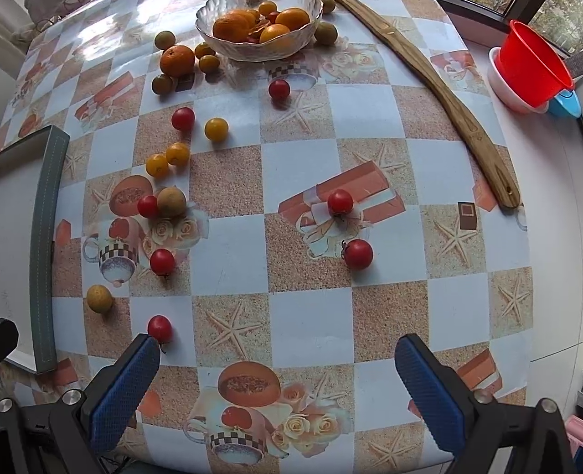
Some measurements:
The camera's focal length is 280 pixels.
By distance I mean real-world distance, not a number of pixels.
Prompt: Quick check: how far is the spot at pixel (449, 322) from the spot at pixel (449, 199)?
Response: Looks like 108 mm.

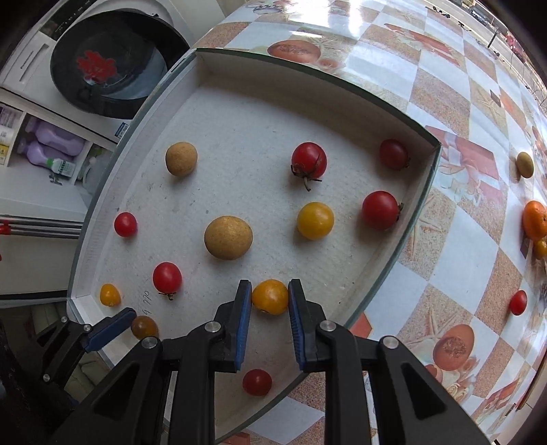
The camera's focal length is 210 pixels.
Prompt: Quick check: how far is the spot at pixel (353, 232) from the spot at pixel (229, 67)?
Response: Looks like 167 mm.

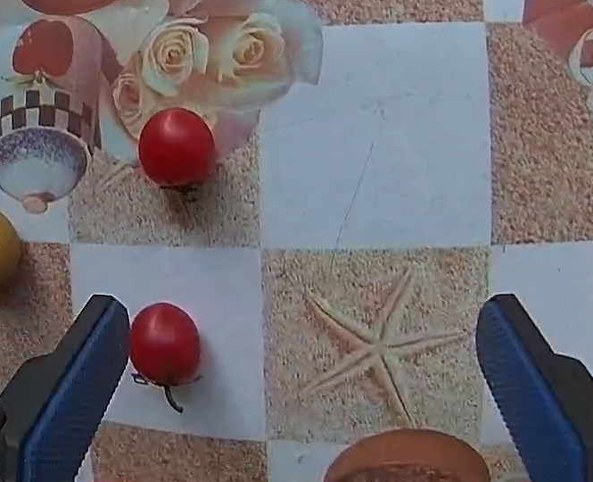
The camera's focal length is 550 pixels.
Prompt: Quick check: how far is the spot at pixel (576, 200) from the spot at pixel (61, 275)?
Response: Looks like 164 mm.

